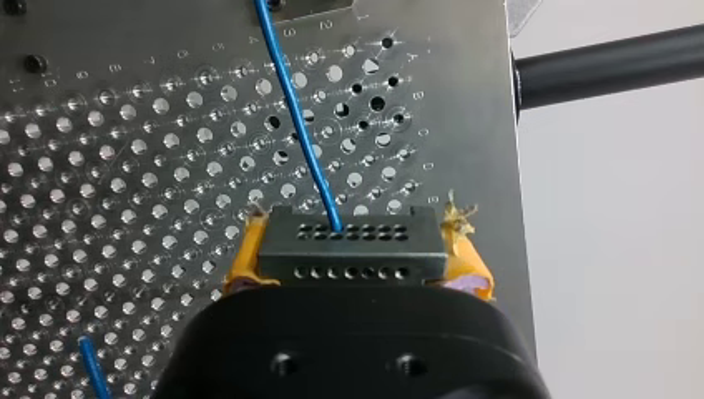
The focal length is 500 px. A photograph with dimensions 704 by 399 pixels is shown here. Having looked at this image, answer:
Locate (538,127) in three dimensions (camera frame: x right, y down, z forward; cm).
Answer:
(11.7, -4.8, 31.0)

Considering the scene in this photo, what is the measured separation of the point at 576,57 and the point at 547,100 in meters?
0.029

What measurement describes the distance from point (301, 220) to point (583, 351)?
1.027 feet

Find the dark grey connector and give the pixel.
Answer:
(349, 241)

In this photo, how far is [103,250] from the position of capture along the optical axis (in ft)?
1.036

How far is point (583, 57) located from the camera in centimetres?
29.4

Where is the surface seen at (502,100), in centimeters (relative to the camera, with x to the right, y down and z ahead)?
(8.3, -5.7, 27.2)

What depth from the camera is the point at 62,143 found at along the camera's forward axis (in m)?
0.295

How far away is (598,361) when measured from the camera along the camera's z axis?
1.179 ft

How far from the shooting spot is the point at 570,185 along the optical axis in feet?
1.053

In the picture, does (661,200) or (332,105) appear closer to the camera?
(332,105)

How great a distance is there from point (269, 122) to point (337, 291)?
21.6cm

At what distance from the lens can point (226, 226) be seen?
0.305 meters

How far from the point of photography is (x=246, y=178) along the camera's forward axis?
29.5 cm

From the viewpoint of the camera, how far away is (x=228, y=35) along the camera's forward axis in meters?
0.270

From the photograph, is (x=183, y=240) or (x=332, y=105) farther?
(x=183, y=240)

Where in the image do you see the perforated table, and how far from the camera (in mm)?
(125, 167), 298 mm

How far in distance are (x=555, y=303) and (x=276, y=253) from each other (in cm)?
29.1

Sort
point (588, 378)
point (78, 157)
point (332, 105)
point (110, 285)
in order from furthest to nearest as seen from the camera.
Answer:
point (588, 378)
point (110, 285)
point (78, 157)
point (332, 105)
